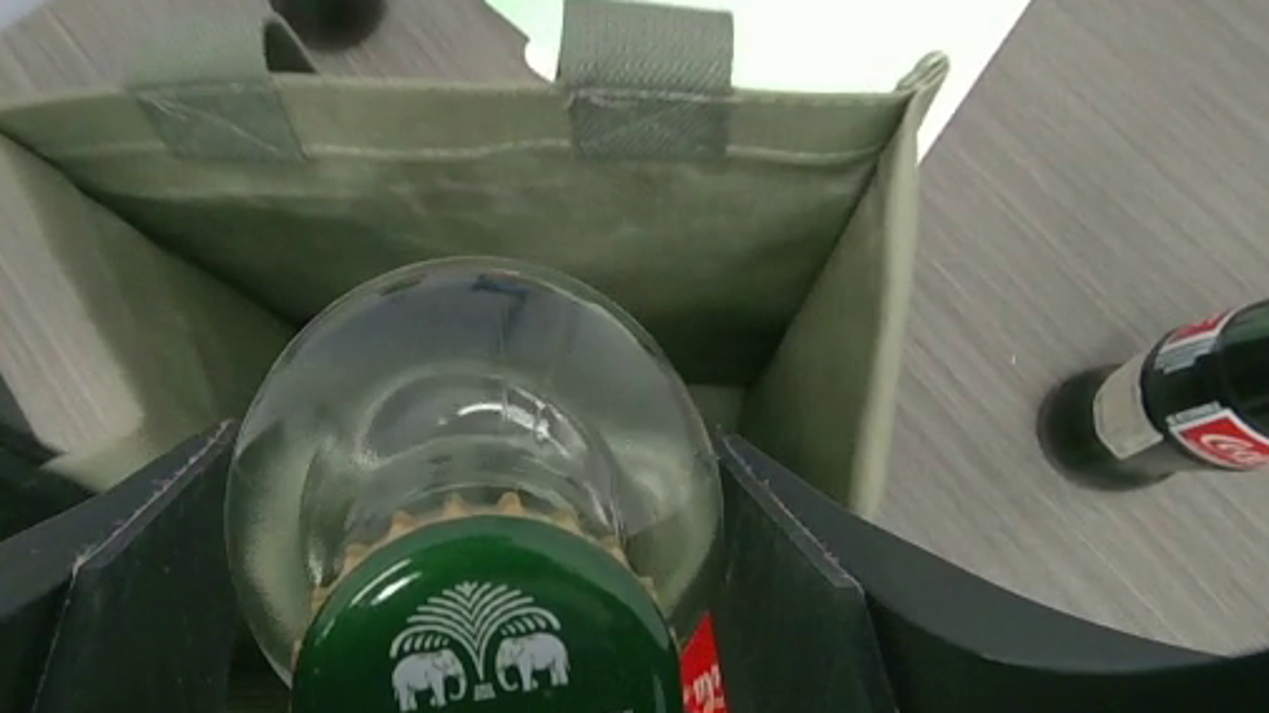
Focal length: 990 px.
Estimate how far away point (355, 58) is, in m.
0.575
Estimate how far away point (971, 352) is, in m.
0.495
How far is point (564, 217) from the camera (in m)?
0.281
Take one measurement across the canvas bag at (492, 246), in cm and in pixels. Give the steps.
Real size ≈ 20.9 cm
Endpoints: (32, 232), (911, 260)
Apparent size = √((911 − 32)² + (260 − 232)²) = 879 px
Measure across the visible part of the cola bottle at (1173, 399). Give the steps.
Real size ≈ 5.1 cm
Endpoints: (1162, 339), (1187, 467)
Apparent size = √((1187 − 1162)² + (467 − 339)²) = 130 px
